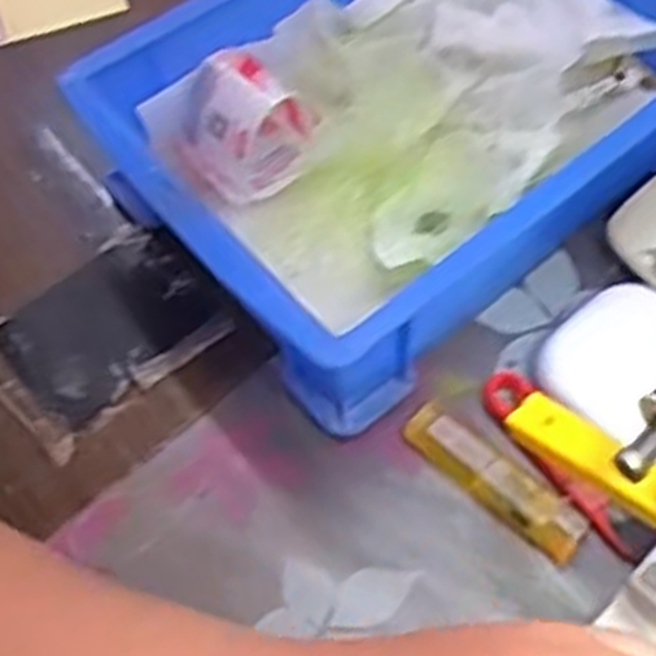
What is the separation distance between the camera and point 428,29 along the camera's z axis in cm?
47.5

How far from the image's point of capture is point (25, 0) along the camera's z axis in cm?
58.8

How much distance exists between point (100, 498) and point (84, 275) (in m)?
0.10

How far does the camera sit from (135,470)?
1.460ft

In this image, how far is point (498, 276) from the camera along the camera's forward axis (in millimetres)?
442

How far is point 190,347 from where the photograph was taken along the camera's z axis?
1.531 ft

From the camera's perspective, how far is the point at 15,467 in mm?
452

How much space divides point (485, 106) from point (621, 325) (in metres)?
0.11

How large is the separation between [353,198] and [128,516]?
155 mm

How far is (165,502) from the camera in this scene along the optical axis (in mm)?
436

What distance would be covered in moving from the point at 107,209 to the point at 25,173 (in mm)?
48

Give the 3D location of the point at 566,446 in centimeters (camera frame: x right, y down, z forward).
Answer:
(7.5, 3.7, 34.8)

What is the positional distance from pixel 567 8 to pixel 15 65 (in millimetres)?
293

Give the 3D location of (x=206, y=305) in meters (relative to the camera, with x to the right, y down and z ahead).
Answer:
(-0.051, -0.010, 0.474)

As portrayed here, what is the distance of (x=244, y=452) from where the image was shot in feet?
1.45

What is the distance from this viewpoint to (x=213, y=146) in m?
0.47

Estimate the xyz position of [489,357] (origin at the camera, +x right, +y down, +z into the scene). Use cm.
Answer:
(6.8, 1.2, 45.9)

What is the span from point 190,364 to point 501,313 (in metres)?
0.13
